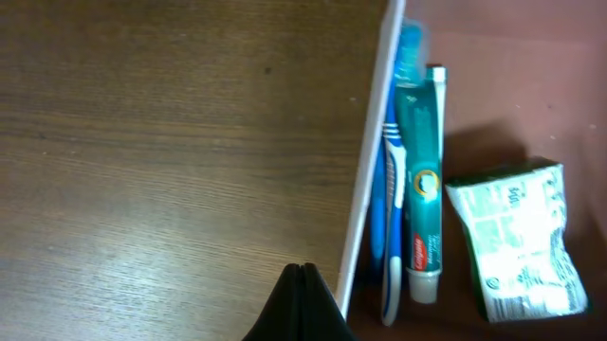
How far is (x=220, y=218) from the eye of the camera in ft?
0.761

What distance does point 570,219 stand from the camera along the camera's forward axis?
0.190 meters

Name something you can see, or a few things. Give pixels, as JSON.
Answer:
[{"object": "box", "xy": [373, 151]}]

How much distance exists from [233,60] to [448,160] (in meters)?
0.158

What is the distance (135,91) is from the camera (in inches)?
8.96

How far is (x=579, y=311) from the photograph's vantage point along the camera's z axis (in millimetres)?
167

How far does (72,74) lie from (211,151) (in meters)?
0.125

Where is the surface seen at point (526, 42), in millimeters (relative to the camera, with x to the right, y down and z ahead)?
(130, -75, 178)

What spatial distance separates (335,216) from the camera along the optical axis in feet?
0.714

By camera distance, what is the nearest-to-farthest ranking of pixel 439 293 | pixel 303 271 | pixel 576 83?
pixel 303 271 → pixel 576 83 → pixel 439 293

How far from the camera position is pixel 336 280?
0.225 meters

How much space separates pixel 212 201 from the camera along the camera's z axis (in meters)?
0.231

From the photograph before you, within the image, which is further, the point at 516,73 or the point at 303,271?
the point at 516,73

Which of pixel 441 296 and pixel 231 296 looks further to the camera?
pixel 231 296

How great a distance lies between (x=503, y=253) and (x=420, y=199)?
0.171ft

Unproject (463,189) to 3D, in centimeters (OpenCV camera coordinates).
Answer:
(9.0, 1.1, 17.4)

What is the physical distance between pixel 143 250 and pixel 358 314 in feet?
0.573

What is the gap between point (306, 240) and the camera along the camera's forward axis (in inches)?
8.80
